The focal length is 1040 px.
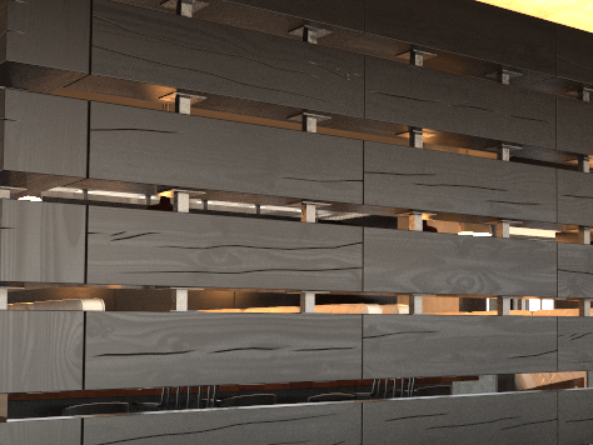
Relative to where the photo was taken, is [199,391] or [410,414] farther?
[410,414]

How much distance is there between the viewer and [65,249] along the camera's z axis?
3.95 m

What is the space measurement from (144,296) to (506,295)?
582 centimetres

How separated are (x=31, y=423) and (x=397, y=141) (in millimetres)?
5263

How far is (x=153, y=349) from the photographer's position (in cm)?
408

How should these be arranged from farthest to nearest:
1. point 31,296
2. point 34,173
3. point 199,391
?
point 31,296
point 199,391
point 34,173

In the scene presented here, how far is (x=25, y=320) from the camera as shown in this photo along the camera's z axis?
3861 mm

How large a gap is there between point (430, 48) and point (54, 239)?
1.98 meters

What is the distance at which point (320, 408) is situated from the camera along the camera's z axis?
444 centimetres

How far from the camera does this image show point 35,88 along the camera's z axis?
4.33 meters

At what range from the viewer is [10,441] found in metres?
3.80

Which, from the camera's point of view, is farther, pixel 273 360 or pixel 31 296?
pixel 31 296

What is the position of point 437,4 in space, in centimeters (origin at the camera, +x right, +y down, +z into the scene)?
(67, -104, 495)

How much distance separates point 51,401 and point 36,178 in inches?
32.0

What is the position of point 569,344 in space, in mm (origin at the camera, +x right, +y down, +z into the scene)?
(1418, 632, 5240)

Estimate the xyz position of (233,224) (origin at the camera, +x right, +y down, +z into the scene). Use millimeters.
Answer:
(-237, 11, 4302)

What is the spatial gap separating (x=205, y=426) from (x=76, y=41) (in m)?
1.52

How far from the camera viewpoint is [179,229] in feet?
13.7

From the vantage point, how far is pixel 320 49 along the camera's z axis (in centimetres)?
459

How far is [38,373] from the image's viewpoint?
3.87 meters

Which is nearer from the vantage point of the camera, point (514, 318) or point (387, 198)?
point (387, 198)

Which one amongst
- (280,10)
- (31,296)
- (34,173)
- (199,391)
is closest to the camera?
(34,173)

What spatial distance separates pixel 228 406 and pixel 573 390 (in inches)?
76.7
